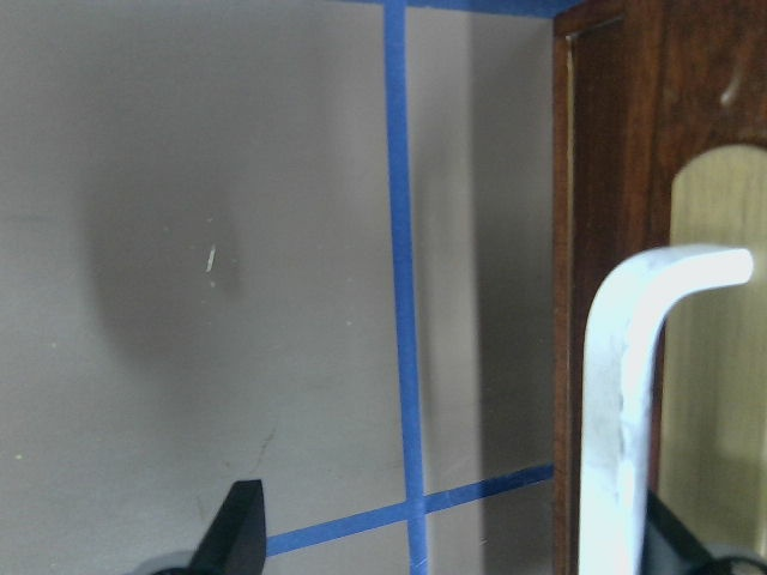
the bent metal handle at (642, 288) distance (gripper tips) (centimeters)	8.0
